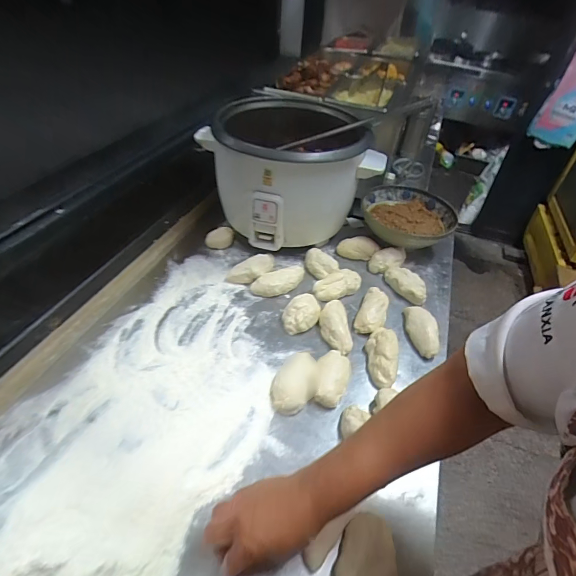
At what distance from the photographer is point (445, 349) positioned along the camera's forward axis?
0.70 m

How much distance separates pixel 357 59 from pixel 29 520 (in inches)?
50.79

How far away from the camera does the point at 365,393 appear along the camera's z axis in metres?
0.61

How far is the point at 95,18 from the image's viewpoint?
2.062 feet

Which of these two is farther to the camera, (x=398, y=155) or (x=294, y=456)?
(x=398, y=155)

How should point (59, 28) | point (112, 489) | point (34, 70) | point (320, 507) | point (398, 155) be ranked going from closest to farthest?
point (320, 507)
point (112, 489)
point (59, 28)
point (34, 70)
point (398, 155)

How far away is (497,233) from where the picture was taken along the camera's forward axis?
2586 mm

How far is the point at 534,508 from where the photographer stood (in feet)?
4.07

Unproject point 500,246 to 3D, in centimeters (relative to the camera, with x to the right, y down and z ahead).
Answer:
(141.4, -27.5, 253.5)

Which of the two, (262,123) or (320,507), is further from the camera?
(262,123)

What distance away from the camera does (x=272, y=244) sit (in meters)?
0.81

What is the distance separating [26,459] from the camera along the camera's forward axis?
0.49m

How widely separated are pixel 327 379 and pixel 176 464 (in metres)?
0.24

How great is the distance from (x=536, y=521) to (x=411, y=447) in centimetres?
124.3

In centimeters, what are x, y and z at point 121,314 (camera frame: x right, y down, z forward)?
(-30.3, 4.8, 69.2)

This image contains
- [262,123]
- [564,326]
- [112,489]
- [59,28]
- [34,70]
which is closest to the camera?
[564,326]

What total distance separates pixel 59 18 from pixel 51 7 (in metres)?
0.02

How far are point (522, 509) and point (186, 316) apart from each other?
127.6 centimetres

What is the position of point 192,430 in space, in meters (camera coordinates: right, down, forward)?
(-0.134, 0.201, 0.538)

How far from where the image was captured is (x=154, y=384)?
590 mm

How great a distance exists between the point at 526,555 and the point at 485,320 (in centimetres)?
170.4

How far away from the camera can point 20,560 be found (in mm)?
404

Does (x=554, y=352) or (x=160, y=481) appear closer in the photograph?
(x=554, y=352)
